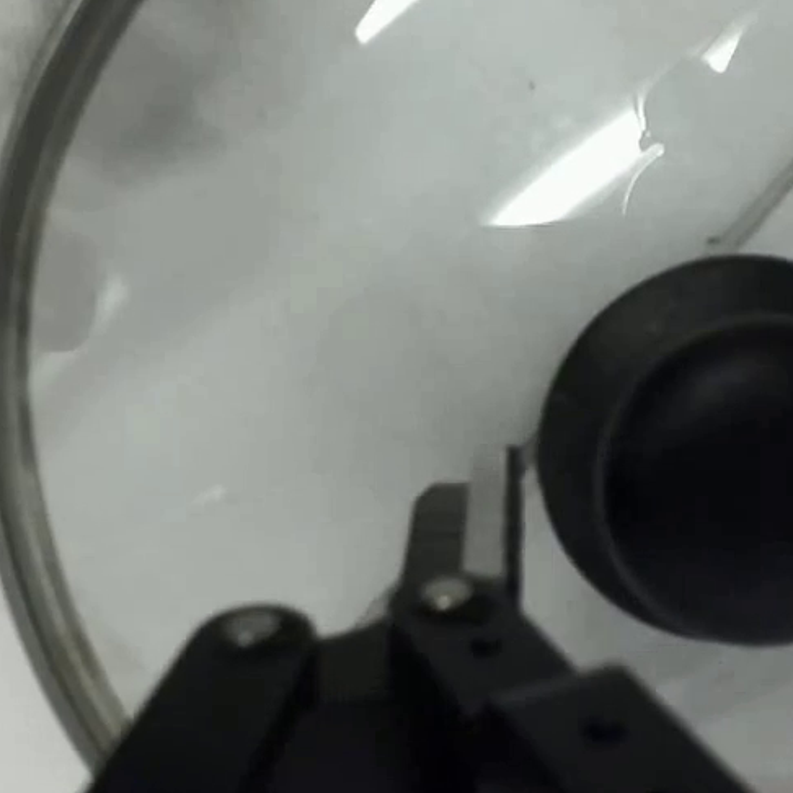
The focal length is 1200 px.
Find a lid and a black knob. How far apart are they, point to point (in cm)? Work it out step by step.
Lid: at (731, 147), depth ~ 20.9 cm
Black knob: at (739, 405), depth ~ 17.7 cm
Gap in the image plane ~ 4.5 cm
Depth gap = 20.9 - 17.7 = 3.2 cm
Straight-line distance = sqrt(gap in the image plane**2 + depth gap**2) = sqrt(4.5**2 + 3.2**2) = 5.5 cm
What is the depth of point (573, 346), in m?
0.205
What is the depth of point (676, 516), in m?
0.180
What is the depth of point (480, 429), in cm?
21.6
